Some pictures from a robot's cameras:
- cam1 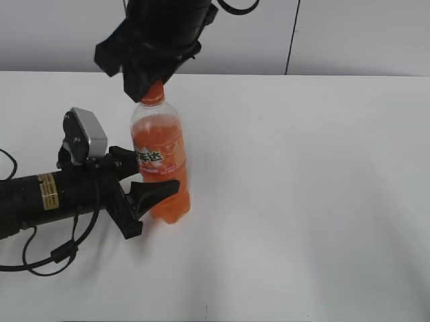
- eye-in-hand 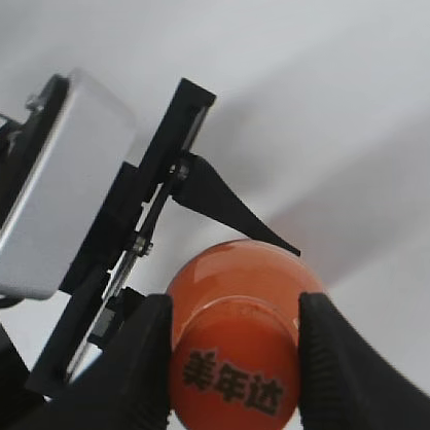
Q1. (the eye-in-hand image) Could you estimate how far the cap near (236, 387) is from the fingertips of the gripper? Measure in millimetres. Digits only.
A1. 15

